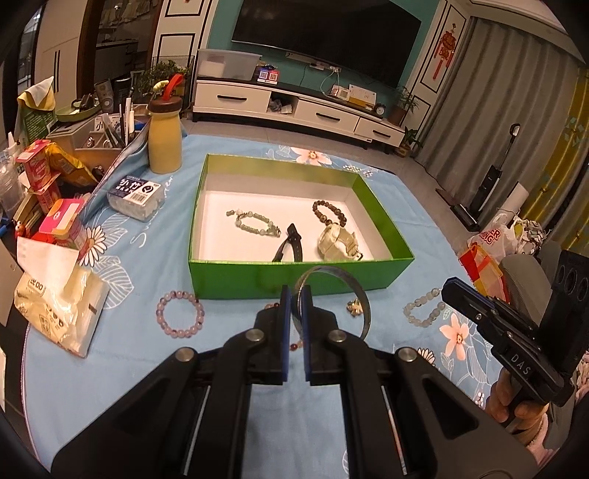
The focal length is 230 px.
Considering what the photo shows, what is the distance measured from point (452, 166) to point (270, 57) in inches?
85.83

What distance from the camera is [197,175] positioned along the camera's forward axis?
0.385m

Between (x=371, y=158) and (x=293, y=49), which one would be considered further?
(x=371, y=158)

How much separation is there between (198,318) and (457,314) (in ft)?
1.392

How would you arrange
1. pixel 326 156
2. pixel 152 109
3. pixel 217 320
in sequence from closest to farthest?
1. pixel 217 320
2. pixel 152 109
3. pixel 326 156

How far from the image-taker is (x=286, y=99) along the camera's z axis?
5.629 ft

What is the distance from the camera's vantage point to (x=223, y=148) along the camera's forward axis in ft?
1.571

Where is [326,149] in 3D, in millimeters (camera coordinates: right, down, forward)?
(270, -703, 1802)

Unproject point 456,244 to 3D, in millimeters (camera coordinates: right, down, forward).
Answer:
(1226, 83, 1388)

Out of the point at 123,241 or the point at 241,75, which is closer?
the point at 123,241

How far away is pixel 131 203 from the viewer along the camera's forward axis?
0.860 ft

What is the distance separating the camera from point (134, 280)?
0.218 meters

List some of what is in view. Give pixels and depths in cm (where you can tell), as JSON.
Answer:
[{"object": "jade bead bracelet", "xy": [254, 223]}, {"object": "brown bead bracelet", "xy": [329, 212]}, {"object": "pale bead bracelet", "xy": [423, 307]}, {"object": "black strap", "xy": [290, 244], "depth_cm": 32.7}, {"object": "small brooch", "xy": [355, 306]}, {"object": "thin silver bangle", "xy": [353, 283]}]

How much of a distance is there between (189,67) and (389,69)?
186.3 centimetres

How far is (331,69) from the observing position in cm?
169.2

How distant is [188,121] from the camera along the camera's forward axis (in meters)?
1.570

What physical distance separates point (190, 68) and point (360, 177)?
6.145 ft

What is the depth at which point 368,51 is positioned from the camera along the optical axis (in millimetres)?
1526
